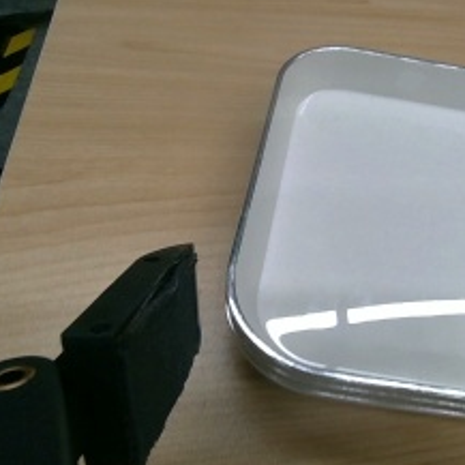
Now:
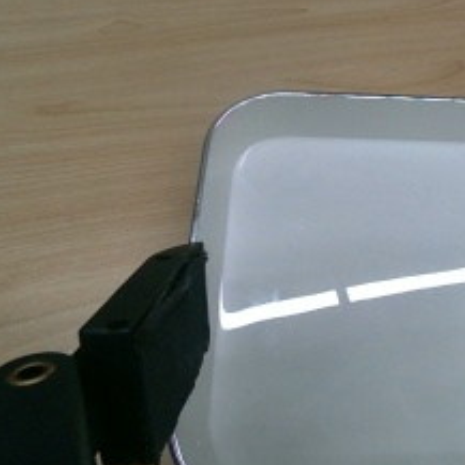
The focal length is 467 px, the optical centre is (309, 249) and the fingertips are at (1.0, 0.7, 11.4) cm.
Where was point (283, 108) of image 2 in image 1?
[346, 61]
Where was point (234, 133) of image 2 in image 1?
[300, 79]
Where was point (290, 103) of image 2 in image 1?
[352, 58]
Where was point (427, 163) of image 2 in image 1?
out of view
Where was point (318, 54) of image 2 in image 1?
[376, 36]
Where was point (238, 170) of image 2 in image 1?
[300, 113]
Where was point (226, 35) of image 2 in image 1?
[296, 9]
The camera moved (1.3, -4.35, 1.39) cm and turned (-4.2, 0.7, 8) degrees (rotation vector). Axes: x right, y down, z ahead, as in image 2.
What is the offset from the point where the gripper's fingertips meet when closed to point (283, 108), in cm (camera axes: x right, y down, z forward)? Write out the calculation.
In image 1: (346, 61)
Lens distortion: small
Without the rotation = (346, 61) rotated by (4.2, -0.7, -8) degrees = (312, 17)
Disparity in y = 17 - 108 = -91 px
Pixels from centre = 17 - 249 = -232 px
Depth = (focal length * move down - pixels from centre * move ahead) / disparity = (467 * (-4.35) - (-232) * 1.39) / (-91) = (-2031.45 - (-322.48)) / (-91) = -1708.97 / (-91) = 18.8 cm
Right of the camera = (x - centre x) * depth / focal length = (283 - 309) * 18.8 / 467 = -1.0 cm
Down from the camera = (y - centre y) * depth / focal length = (108 - 249) * 18.8 / 467 = -5.7 cm
From the fingertips = (right, down, depth) - fingertips = (-1.0, -5.7, 18.8) - (1.0, 0.7, 11.4) = (-2.0, -6.4, 7.4) cm
Would closing now pinch that exact spot? no
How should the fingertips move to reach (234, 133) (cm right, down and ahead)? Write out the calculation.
In image 1: (300, 79)
Lens distortion: small
Without the rotation = (300, 79) rotated by (4.2, -0.7, -8) degrees = (267, 43)
Disparity in y = 43 - 133 = -90 px
Pixels from centre = 43 - 249 = -206 px
Depth = (focal length * move down - pixels from centre * move ahead) / disparity = (467 * (-4.35) - (-206) * 1.39) / (-90) = (-2031.45 - (-286.34)) / (-90) = -1745.11 / (-90) = 19.4 cm
Right of the camera = (x - centre x) * depth / focal length = (234 - 309) * 19.4 / 467 = -3.1 cm
Down from the camera = (y - centre y) * depth / focal length = (133 - 249) * 19.4 / 467 = -4.8 cm
From the fingertips = (right, down, depth) - fingertips = (-3.1, -4.8, 19.4) - (1.0, 0.7, 11.4) = (-4.1, -5.5, 8.0) cm
Would closing now pinch that exact spot? no
